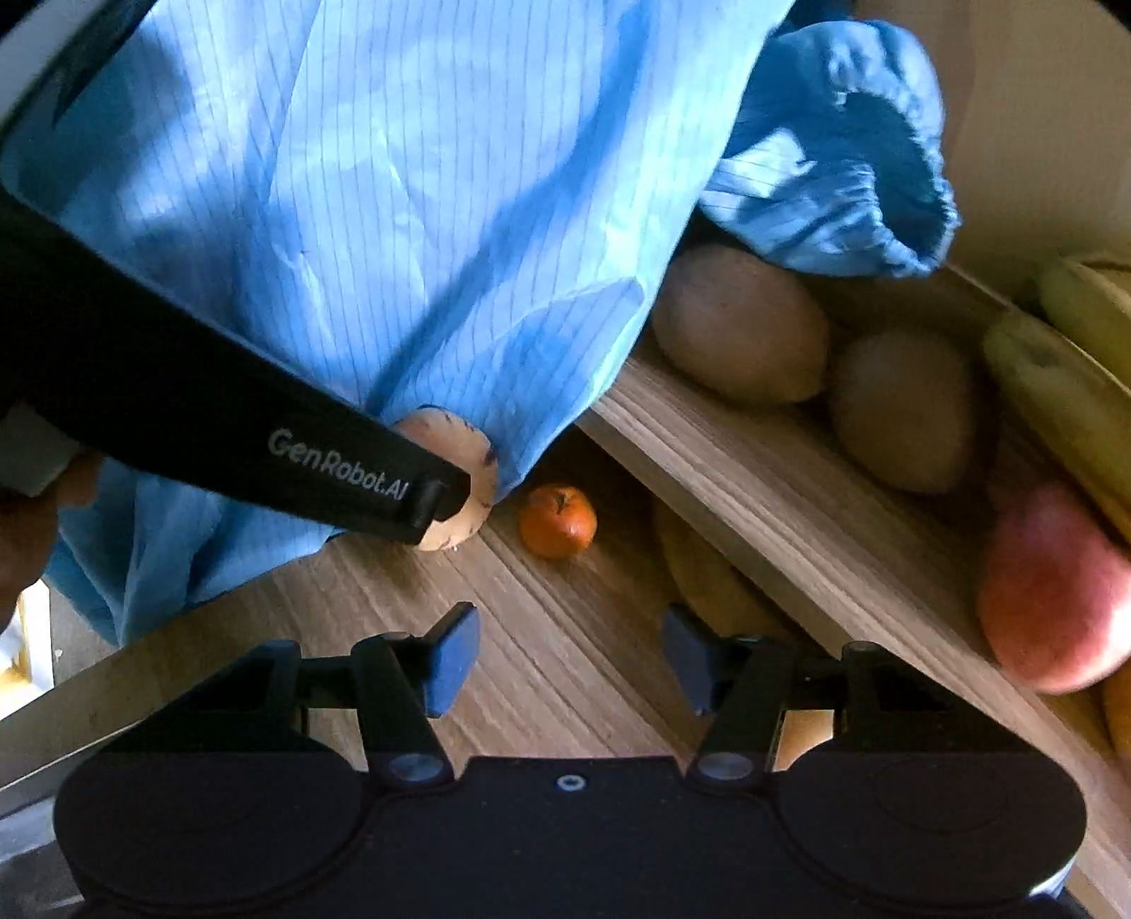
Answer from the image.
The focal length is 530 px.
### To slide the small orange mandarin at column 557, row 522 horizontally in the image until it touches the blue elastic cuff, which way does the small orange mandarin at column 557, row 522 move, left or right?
right

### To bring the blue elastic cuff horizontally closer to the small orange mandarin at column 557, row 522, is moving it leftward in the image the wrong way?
no

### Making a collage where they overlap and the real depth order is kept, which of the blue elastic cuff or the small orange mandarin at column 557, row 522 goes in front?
the blue elastic cuff

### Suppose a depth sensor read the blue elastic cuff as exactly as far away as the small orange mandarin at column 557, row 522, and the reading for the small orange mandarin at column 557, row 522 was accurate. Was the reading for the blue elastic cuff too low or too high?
too high

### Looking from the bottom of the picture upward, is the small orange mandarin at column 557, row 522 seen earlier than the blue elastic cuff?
yes

